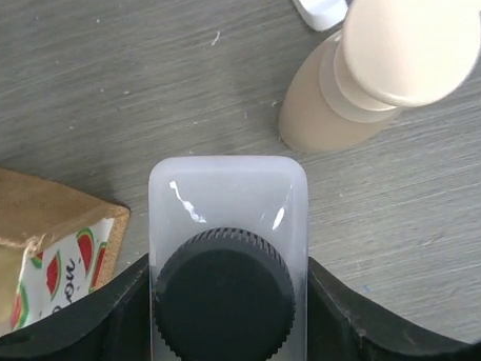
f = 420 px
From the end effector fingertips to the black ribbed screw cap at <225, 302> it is 2 inches.
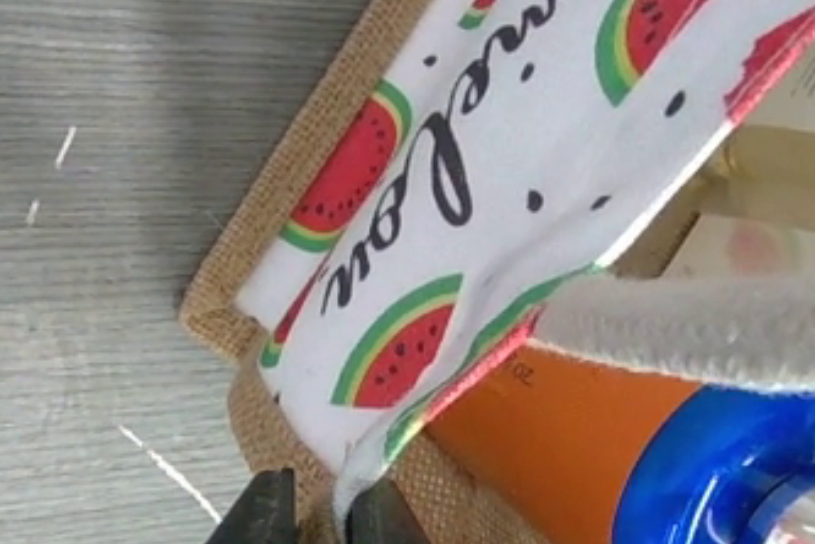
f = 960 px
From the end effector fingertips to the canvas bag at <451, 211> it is 2 inches.
